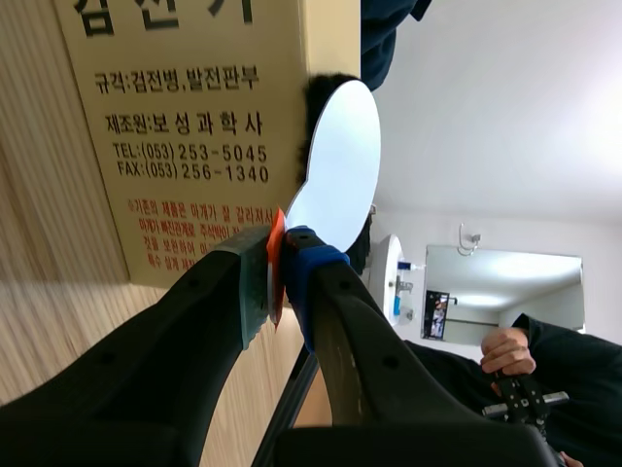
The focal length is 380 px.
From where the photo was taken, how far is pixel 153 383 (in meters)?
0.06

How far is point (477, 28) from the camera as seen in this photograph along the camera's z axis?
112.0 cm

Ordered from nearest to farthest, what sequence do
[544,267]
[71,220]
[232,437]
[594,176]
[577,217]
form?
[71,220], [232,437], [594,176], [577,217], [544,267]

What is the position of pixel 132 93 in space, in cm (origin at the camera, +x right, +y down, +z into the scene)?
(-7.2, -5.4, 14.8)

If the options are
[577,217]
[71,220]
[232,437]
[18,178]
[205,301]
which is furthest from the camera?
[577,217]

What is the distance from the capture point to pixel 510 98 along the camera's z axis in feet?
4.46

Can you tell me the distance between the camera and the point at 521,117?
1.44 m

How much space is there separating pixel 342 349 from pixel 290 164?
84 mm

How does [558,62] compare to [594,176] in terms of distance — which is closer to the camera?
[558,62]

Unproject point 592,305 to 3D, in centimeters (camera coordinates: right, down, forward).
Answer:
(153.4, 41.7, 209.0)

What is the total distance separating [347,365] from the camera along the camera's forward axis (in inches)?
2.58

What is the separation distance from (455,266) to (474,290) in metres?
0.51

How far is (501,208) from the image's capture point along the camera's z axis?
2186 millimetres

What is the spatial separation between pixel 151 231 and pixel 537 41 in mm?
1326

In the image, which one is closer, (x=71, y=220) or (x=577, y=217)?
(x=71, y=220)

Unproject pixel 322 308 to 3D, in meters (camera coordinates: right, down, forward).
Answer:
(0.001, 0.017, 0.083)

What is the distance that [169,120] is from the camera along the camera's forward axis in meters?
0.15

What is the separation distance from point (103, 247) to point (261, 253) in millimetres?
114

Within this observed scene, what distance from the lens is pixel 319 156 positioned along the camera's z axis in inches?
5.40

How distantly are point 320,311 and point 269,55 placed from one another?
87 mm

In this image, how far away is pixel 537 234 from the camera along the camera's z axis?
2252 mm

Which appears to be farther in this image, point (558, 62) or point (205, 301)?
point (558, 62)

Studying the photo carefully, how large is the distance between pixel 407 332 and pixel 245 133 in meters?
2.52
